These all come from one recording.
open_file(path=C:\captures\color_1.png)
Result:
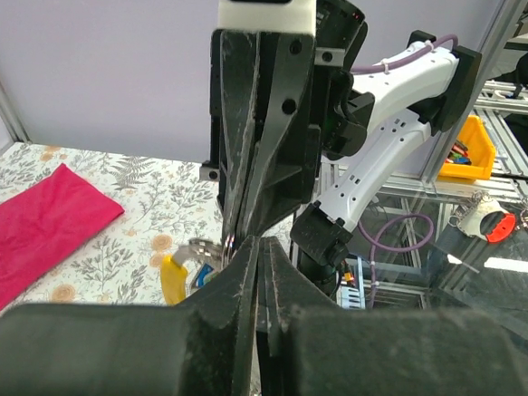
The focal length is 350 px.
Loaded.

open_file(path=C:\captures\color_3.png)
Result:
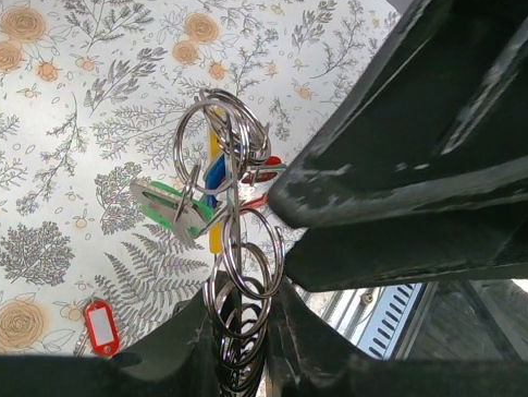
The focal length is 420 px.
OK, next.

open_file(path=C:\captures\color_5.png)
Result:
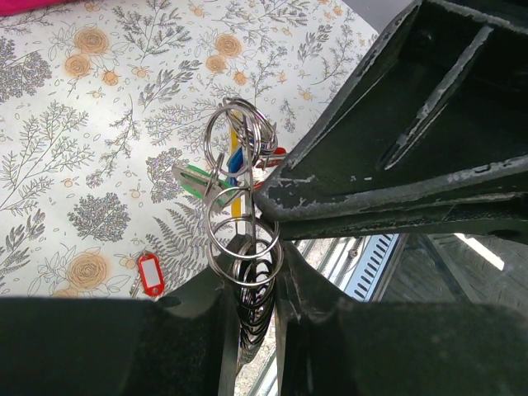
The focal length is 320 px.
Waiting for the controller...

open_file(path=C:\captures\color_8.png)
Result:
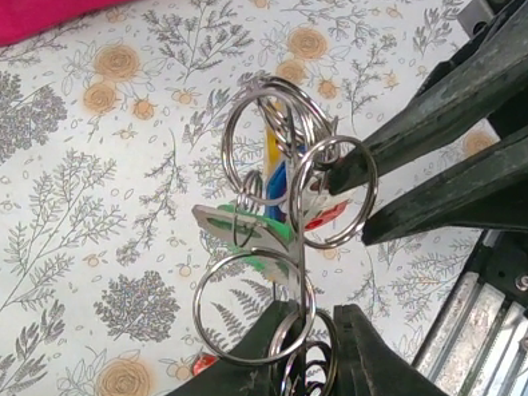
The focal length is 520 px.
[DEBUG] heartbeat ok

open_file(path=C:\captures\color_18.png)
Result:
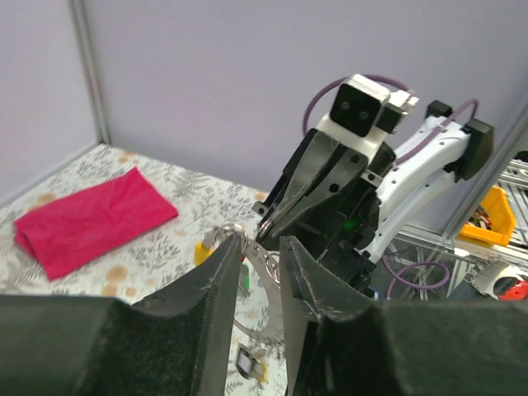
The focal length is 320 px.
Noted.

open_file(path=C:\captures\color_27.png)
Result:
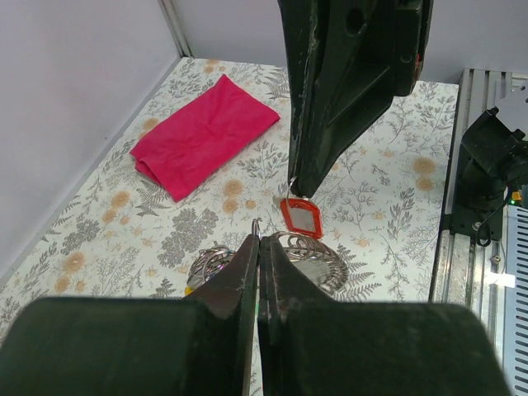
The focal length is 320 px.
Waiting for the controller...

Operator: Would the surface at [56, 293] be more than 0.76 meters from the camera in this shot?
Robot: No
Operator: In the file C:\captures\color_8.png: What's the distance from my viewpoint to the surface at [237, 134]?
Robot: 0.485 meters
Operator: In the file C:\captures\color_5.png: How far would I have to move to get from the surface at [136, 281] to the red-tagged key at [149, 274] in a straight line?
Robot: 0.015 meters
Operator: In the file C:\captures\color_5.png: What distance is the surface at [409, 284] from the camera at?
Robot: 0.477 meters
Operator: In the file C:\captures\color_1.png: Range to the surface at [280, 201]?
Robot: 0.214 meters
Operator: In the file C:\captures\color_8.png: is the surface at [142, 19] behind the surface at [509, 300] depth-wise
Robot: Yes
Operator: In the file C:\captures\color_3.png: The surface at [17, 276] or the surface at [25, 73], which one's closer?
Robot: The surface at [17, 276]
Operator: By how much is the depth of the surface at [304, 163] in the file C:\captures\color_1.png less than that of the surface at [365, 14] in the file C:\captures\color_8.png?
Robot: 0.345 meters
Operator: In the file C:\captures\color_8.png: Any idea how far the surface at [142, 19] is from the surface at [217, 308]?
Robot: 0.291 meters
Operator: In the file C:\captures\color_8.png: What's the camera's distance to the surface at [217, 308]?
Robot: 0.418 meters
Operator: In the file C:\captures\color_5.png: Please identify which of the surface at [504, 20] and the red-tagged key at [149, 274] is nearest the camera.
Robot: The surface at [504, 20]
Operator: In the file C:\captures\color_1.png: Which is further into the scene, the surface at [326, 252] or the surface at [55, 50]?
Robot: The surface at [55, 50]
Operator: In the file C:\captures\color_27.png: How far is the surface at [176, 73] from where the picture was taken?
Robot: 0.870 meters
